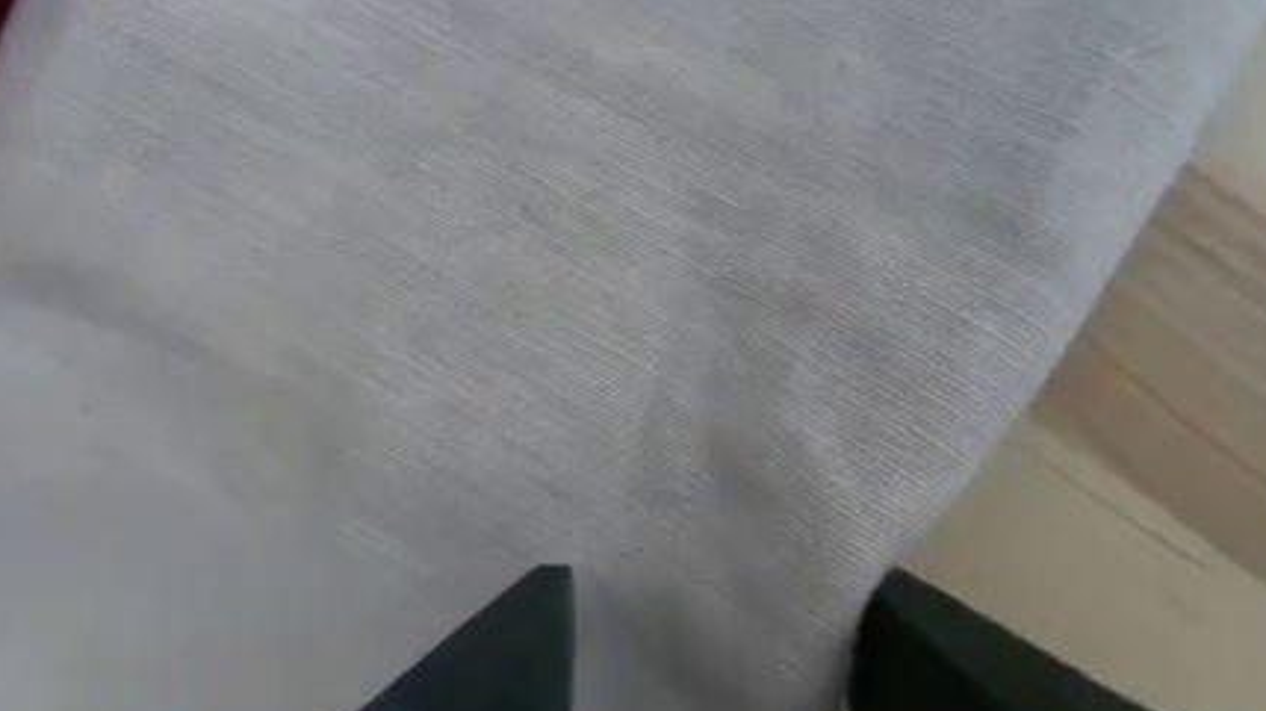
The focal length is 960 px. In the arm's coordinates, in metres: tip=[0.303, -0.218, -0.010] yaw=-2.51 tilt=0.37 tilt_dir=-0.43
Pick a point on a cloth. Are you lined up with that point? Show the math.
Cloth: pixel (514, 237)
Spot straight below the gripper: (710, 598)
Error right in the image ~ -0.021 m
Error up in the image ~ 0.040 m
Image right, in the arm's axes = (cos(yaw), sin(yaw)) = (cos(-2.51), sin(-2.51)) = (-0.807, -0.590)
Image up, in the arm's axes = (-sin(yaw), cos(yaw)) = (0.590, -0.807)
Move = error right * image right + error up * image up = -0.021 * (-0.807, -0.590) + 0.040 * (0.590, -0.807) = (0.041, -0.020) m
Goal = tip + move = (0.303, -0.218) + (0.041, -0.020) = (0.344, -0.238) m
Distance to move = sqrt(0.041**2 + (-0.020)**2) = 0.046 m
Lined up (within 0.02 m)? 0.046 >= 0.02, so no
